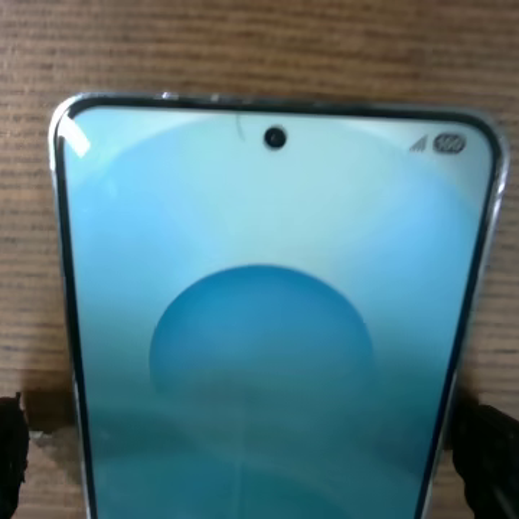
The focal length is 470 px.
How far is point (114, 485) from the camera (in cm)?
9.9
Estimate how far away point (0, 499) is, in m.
0.086
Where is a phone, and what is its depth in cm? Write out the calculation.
Position in the image: (274, 224)
Edge pixels: (67, 306), (469, 306)
Size in the image = 469 - 67 = 402 px
Physical size ≈ 7.4 cm
Distance = focal length × physical size / size in the image = 470 × 7.4 / 402 = 8.7 cm
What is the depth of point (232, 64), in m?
0.078
